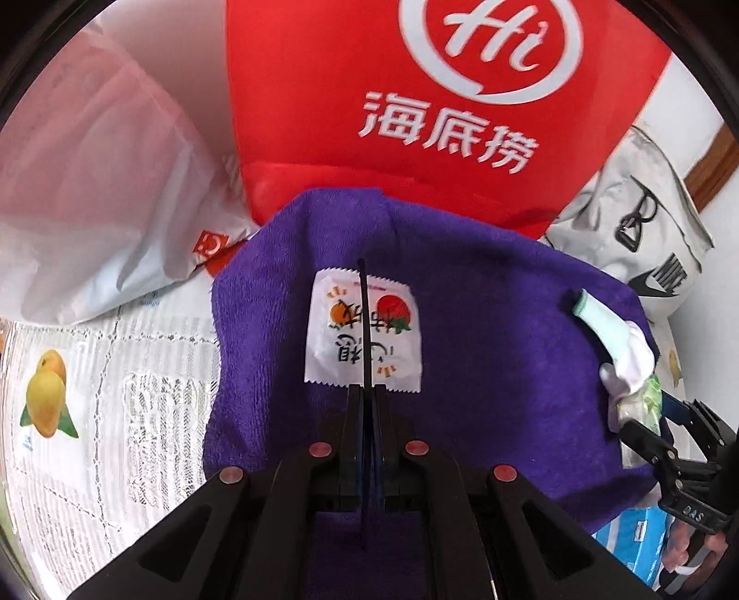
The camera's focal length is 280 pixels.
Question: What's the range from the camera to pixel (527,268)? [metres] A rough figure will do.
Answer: Relative to the camera, pixel (527,268) sits at a depth of 0.19 metres.

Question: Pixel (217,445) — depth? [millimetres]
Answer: From the viewpoint of this photo, pixel (217,445) is 88 millimetres away.

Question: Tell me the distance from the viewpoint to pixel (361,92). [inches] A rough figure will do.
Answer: Along the camera's viewing axis, pixel (361,92) is 4 inches out.

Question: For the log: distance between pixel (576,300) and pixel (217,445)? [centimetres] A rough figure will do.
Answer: The actual distance between pixel (576,300) and pixel (217,445) is close to 27 centimetres.

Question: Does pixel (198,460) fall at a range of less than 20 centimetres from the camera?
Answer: Yep

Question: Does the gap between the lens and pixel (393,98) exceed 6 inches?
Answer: Nope

